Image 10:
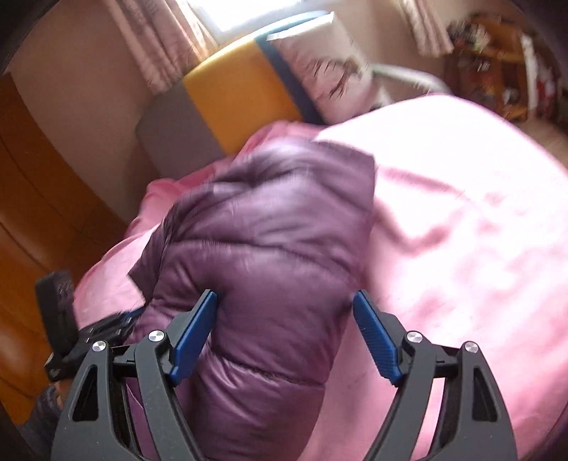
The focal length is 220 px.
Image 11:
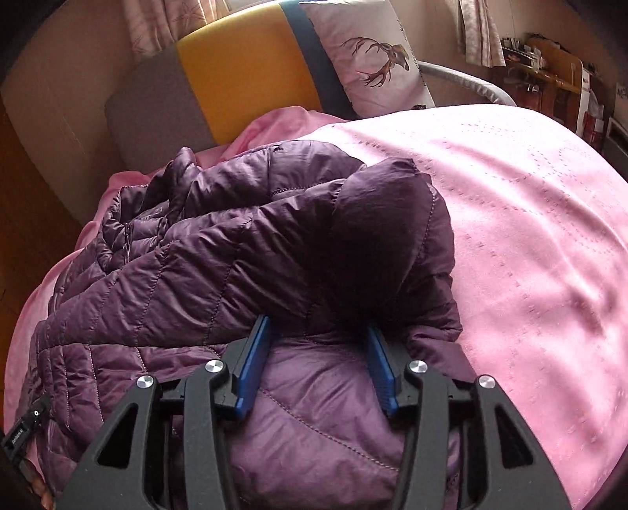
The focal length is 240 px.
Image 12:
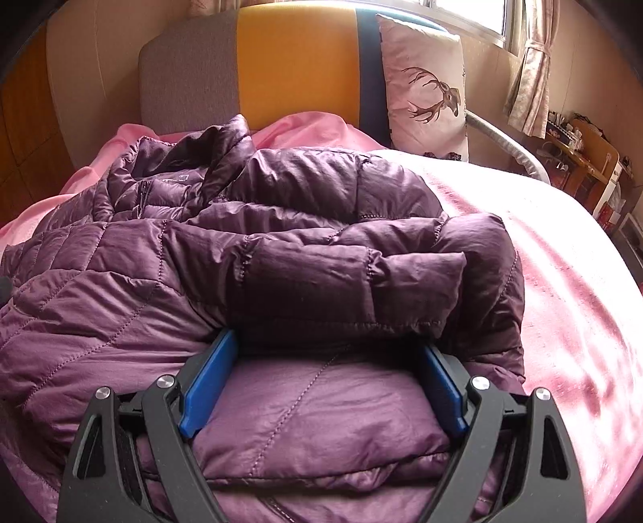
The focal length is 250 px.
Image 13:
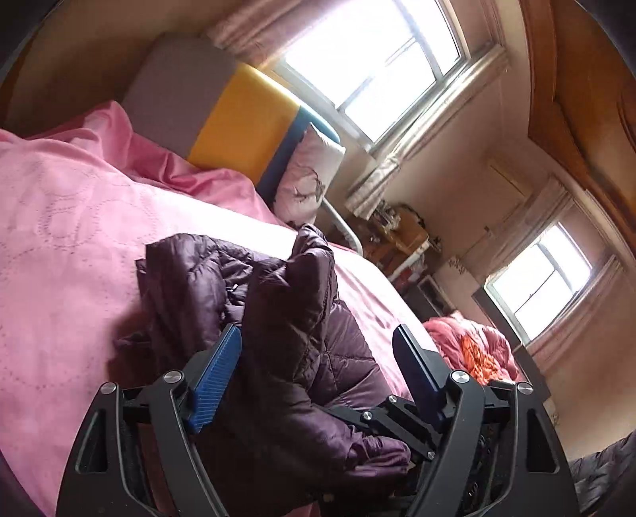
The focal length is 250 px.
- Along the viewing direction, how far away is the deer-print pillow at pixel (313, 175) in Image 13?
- About 113.5 cm.
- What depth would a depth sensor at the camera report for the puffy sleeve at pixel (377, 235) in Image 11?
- About 9.0 cm.
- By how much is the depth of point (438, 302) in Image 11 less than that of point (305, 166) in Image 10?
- 7.0 cm.
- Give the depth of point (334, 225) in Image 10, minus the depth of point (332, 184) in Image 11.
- 2.5 cm.
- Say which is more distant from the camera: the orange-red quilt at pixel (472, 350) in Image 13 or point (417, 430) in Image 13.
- The orange-red quilt at pixel (472, 350) in Image 13.
